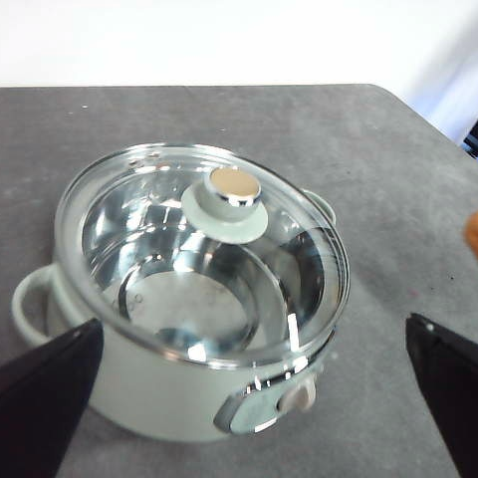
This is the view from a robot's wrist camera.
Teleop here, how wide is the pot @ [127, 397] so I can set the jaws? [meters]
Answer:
0.227
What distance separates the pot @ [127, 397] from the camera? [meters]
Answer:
0.326
